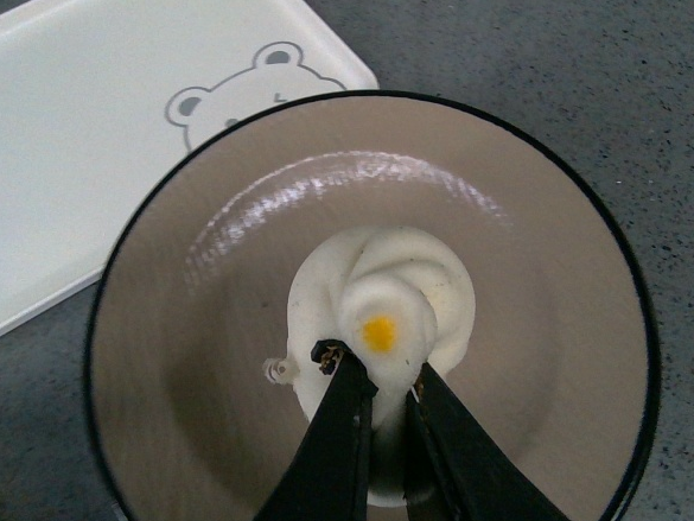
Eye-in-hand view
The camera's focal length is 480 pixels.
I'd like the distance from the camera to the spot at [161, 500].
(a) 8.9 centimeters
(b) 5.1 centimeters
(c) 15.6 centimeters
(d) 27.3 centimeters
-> (c)
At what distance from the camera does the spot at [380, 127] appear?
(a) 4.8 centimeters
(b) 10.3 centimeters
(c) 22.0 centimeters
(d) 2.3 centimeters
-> (c)
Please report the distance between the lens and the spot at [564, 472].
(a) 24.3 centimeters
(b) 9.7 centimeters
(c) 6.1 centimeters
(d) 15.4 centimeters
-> (d)
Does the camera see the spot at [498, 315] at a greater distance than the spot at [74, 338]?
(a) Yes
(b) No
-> (b)
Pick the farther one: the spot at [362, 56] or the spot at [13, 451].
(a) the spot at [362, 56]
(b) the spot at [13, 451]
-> (a)
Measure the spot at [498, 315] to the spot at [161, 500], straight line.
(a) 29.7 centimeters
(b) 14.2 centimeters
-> (b)
